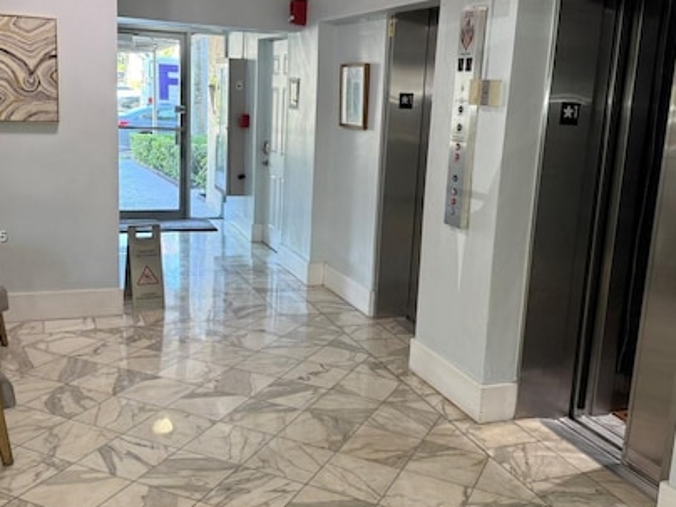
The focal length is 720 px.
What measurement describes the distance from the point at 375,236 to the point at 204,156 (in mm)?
4559

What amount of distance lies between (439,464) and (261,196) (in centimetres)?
449

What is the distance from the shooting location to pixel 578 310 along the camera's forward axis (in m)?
3.76

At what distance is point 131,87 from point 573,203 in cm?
602

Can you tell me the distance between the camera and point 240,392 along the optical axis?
155 inches

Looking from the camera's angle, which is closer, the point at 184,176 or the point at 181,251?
the point at 181,251

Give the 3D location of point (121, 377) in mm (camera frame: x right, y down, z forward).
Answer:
(-1218, 695, 4066)

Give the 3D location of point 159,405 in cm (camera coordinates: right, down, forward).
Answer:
(-92, 78, 374)

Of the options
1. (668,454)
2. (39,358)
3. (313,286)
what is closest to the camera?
(668,454)

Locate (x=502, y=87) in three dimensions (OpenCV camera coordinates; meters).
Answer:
(0.78, -0.78, 3.41)

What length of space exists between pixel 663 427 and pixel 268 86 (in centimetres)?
516

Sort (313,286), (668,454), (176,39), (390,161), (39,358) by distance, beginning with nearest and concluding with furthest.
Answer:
(668,454) < (39,358) < (390,161) < (313,286) < (176,39)

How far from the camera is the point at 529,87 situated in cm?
341

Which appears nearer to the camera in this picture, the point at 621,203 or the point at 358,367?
the point at 621,203

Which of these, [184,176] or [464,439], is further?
[184,176]

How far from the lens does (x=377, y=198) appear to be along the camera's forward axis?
513 centimetres

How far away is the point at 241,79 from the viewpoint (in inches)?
289

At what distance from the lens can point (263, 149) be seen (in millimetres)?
7207

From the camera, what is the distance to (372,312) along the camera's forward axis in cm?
532

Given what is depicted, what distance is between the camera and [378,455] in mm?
3353

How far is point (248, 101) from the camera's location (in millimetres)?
7385

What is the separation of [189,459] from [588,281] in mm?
2138

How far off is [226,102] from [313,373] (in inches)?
159
